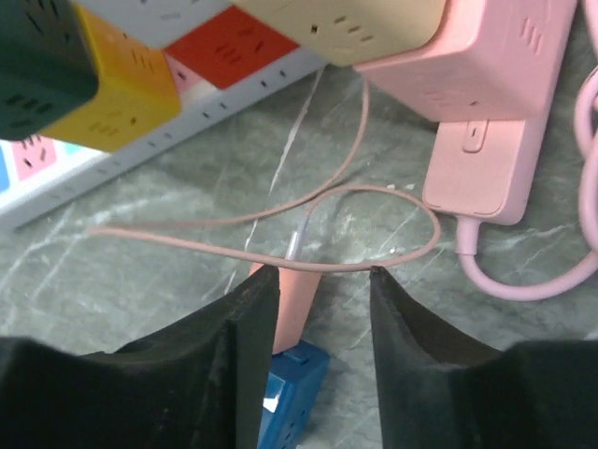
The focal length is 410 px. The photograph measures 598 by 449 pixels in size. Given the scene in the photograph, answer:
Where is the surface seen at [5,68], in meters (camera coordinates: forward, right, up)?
(0.153, -0.104, 0.055)

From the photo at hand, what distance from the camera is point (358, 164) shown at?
9.28 inches

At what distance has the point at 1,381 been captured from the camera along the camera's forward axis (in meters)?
0.034

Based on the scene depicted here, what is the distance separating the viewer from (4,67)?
0.502 ft

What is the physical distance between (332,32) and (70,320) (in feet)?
0.892

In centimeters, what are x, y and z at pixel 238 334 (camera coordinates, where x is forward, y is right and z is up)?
(8.9, -1.3, -2.4)

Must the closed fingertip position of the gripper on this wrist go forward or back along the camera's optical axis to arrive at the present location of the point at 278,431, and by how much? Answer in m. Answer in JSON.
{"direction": "forward", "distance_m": 0.038}

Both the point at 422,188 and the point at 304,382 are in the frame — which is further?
the point at 422,188

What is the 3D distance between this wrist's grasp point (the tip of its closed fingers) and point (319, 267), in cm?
7.4

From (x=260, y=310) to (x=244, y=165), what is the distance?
0.166 meters

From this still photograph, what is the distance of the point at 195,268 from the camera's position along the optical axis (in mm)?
269

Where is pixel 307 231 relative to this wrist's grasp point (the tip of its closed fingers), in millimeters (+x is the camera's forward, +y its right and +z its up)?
(94, -3, 14)

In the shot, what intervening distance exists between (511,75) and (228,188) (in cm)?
17.7

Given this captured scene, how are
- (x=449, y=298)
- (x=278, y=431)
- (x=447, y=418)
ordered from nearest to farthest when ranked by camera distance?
(x=447, y=418), (x=278, y=431), (x=449, y=298)

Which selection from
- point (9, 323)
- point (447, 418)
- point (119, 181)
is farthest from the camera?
point (9, 323)

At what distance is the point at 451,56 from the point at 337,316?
151 mm

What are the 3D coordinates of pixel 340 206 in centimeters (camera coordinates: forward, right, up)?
(23.8, 2.5, 1.1)

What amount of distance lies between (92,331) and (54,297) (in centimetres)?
4.2

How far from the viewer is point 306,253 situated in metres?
0.243

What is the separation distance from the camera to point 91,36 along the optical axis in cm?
18.9

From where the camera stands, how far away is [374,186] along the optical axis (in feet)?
0.755

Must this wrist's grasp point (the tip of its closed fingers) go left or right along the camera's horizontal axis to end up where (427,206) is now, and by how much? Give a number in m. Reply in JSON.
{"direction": "right", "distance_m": 0.055}

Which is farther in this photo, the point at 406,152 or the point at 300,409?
the point at 406,152

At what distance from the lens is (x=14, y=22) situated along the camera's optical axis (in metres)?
0.154

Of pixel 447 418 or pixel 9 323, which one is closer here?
pixel 447 418

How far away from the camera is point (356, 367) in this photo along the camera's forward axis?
8.93 inches

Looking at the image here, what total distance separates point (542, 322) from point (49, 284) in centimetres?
32.6
